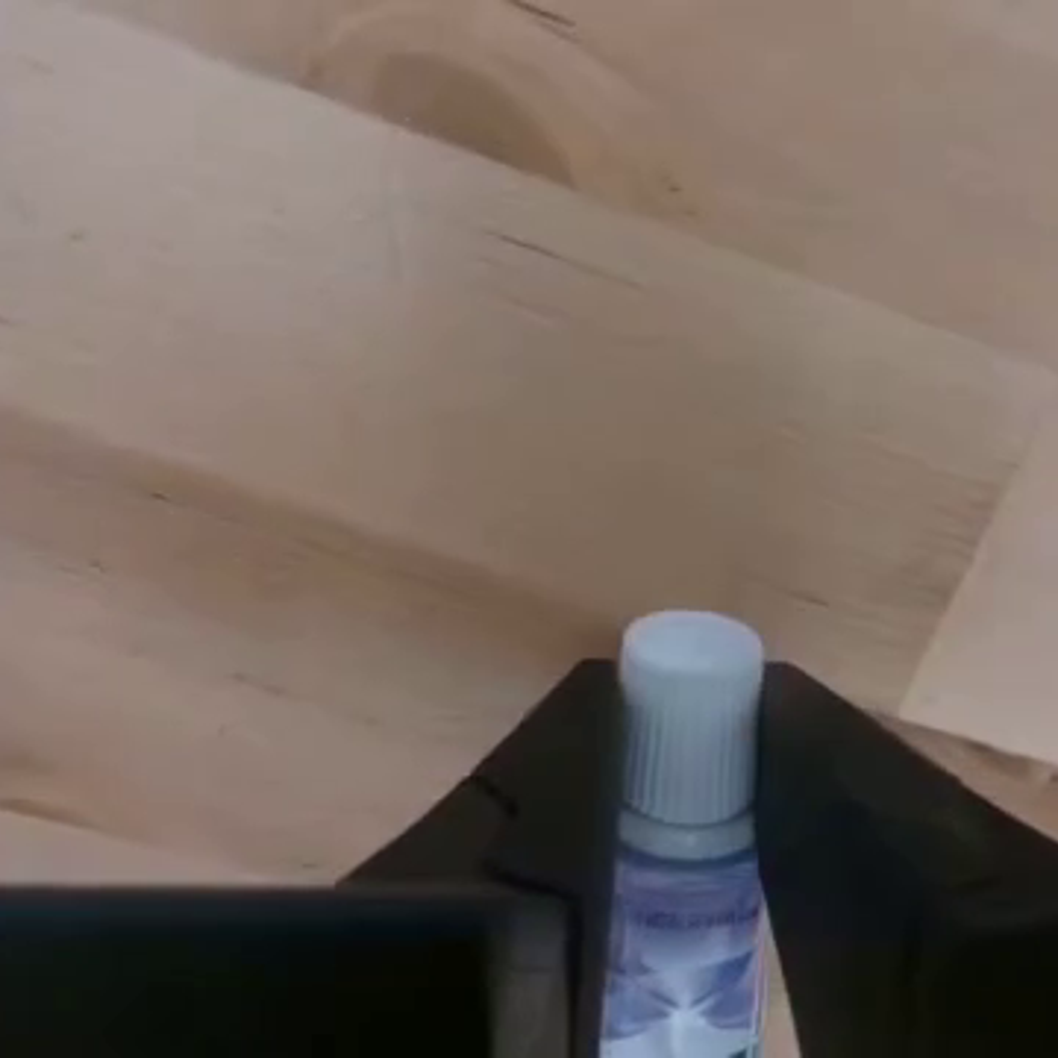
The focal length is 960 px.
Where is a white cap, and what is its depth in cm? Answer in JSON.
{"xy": [692, 650], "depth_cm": 9.7}
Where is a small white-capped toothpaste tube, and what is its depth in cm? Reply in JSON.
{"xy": [686, 985], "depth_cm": 10.4}
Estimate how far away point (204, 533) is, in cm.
10.9
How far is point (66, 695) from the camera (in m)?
0.115
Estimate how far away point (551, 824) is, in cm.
6.8
